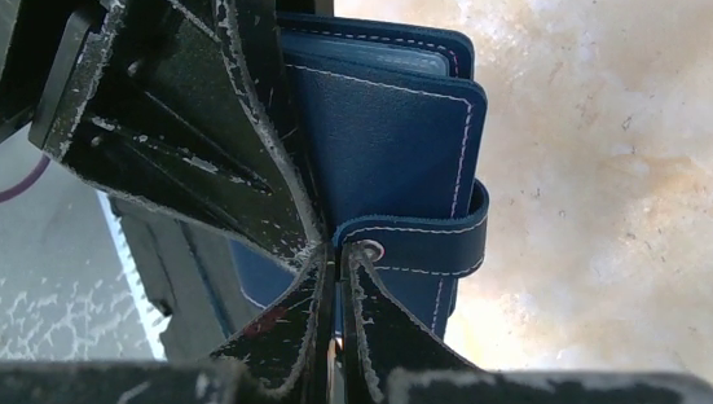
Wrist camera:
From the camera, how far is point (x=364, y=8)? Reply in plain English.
Looking through the camera, point (x=364, y=8) is about 31 centimeters away.
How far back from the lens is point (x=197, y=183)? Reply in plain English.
The distance from the camera to point (x=197, y=183) comes out to 15 centimeters.
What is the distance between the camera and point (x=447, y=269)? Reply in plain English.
Point (x=447, y=269) is at a depth of 14 centimeters.
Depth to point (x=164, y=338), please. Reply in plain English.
The z-distance from the camera to point (x=164, y=338) is 36 centimeters.
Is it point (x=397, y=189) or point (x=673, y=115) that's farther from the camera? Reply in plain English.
In this photo, of point (x=397, y=189) and point (x=673, y=115), the more distant one is point (x=673, y=115).
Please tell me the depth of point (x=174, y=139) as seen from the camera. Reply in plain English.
The distance between the lens and point (x=174, y=139) is 14 centimeters.
